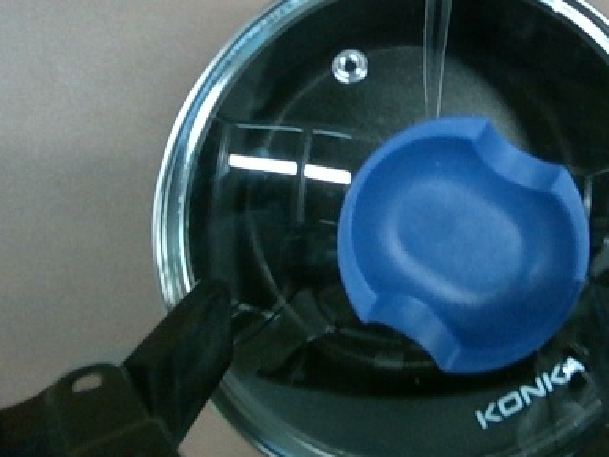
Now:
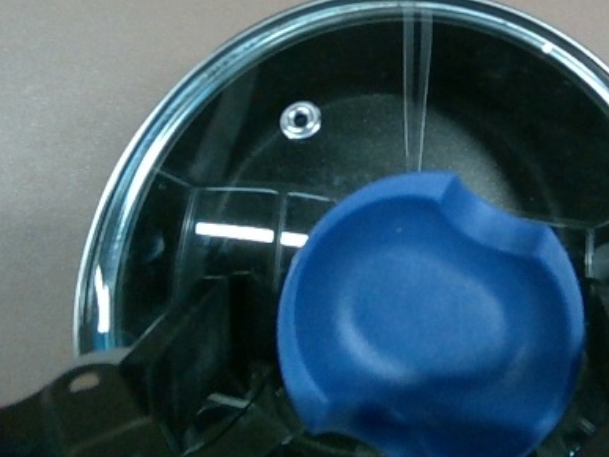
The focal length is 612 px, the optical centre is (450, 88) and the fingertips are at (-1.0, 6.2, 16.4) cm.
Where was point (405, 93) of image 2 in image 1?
[427, 45]
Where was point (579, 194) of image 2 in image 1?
[589, 143]
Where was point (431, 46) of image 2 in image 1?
[456, 4]
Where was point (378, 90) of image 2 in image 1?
[409, 42]
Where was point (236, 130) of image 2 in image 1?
[285, 74]
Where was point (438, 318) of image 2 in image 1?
[467, 238]
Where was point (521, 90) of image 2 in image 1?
[543, 49]
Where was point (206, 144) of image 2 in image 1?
[260, 87]
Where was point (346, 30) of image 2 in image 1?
out of view
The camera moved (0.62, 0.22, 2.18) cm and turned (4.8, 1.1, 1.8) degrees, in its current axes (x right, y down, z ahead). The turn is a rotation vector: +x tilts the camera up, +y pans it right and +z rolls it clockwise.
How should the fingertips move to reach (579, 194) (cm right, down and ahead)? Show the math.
Match in image 1: (589, 143)
Lens distortion: small
With the camera's turn undone = (589, 143) rotated by (-4.8, -1.1, -1.8) degrees = (581, 191)
Disparity in y = 191 − 194 = -3 px, too small to triangulate
Depth ≈ 22.2 cm
Right of the camera = (x − centre x) × depth ÷ focal length = (579 − 450) × 22.2 ÷ 612 = 4.7 cm
Down from the camera = (y − centre y) × depth ÷ focal length = (194 − 88) × 22.2 ÷ 612 = 3.8 cm
From the fingertips = (right, down, depth) − fingertips = (4.7, 3.8, 22.2) − (-1.0, 6.2, 16.4) = (5.7, -2.4, 5.8) cm
Between the fingers? no
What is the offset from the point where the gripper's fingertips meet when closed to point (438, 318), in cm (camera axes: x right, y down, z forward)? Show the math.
Match in image 1: (467, 238)
Lens distortion: small
With the camera's turn undone = (467, 238) rotated by (-4.8, -1.1, -1.8) degrees = (461, 293)
Disparity in y = 293 − 318 = -25 px
Pixels from centre = 293 − 88 = 205 px
Depth = (focal length × move down − pixels from centre × move ahead) ÷ disparity = (612 × 0.22 − 205 × 2.18) ÷ (-25) = (134.64 − 446.9) ÷ (-25) = -312.26 ÷ (-25) = 12.5 cm
Right of the camera = (x − centre x) × depth ÷ focal length = (438 − 450) × 12.5 ÷ 612 = -0.2 cm
Down from the camera = (y − centre y) × depth ÷ focal length = (318 − 88) × 12.5 ÷ 612 = 4.7 cm
From the fingertips = (right, down, depth) − fingertips = (-0.2, 4.7, 12.5) − (-1.0, 6.2, 16.4) = (0.8, -1.5, -3.9) cm
Between the fingers? no
